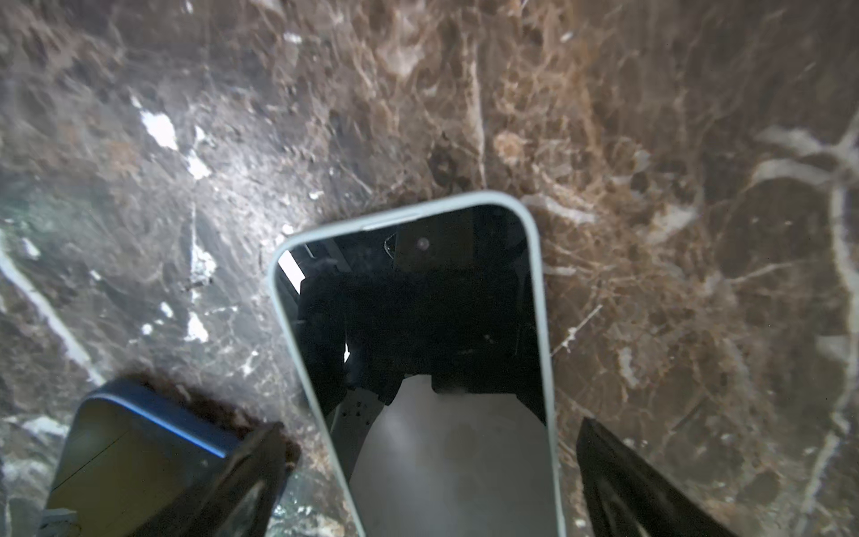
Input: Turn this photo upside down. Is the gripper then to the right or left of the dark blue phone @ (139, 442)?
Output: left
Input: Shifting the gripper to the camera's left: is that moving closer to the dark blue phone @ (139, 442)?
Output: yes
